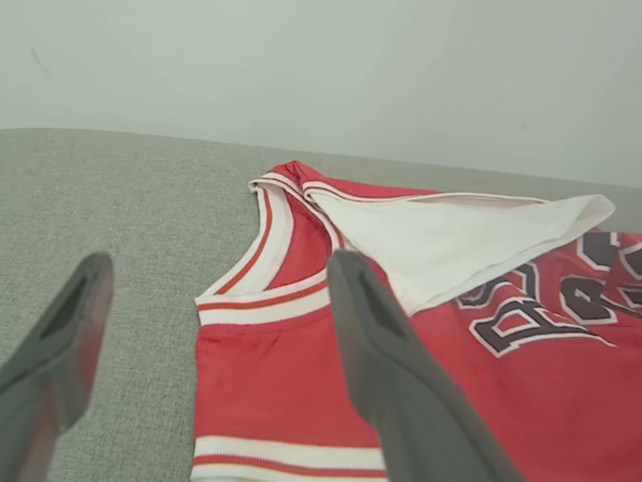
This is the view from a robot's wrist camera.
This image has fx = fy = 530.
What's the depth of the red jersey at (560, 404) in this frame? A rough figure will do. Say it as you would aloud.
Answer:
twenty-four centimetres
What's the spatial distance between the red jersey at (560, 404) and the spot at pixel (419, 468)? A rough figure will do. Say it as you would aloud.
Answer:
nineteen centimetres
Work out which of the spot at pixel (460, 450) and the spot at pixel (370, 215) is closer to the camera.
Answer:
the spot at pixel (460, 450)
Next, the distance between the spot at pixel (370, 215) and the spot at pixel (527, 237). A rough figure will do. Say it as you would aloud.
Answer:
nine centimetres
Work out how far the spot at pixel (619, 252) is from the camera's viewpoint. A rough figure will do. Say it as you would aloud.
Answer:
thirty-two centimetres
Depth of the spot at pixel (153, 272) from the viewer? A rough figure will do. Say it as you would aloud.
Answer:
twenty-nine centimetres
